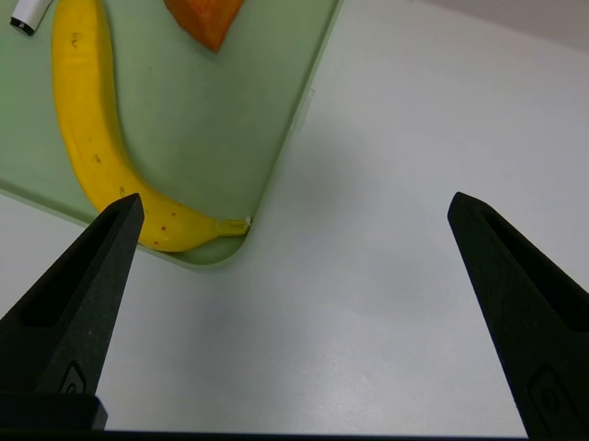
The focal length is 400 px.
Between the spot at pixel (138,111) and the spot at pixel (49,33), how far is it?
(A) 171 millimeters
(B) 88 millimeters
B
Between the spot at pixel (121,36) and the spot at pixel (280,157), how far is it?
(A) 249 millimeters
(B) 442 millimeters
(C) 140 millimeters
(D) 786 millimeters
C
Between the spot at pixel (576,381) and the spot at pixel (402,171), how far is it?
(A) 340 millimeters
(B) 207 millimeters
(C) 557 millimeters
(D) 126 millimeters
B
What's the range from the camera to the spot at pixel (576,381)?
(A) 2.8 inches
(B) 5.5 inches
A
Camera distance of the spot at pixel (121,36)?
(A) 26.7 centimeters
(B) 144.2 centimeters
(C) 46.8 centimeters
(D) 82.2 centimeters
A
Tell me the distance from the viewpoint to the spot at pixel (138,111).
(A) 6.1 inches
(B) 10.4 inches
B
